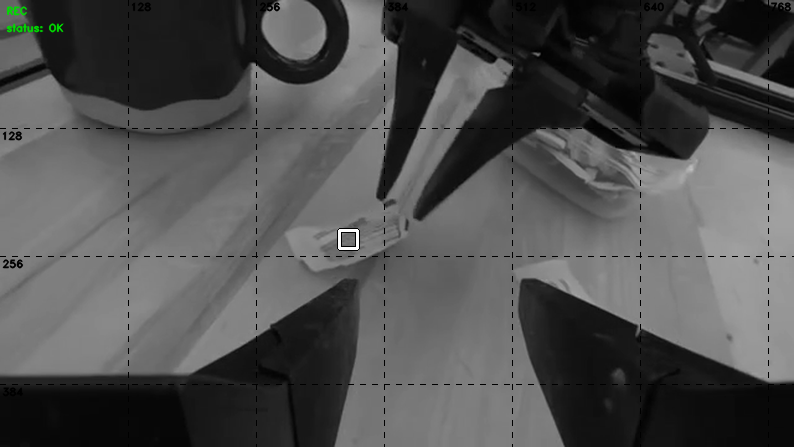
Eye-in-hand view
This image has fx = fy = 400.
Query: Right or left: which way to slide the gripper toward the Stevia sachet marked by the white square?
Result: Left, judging by the image.
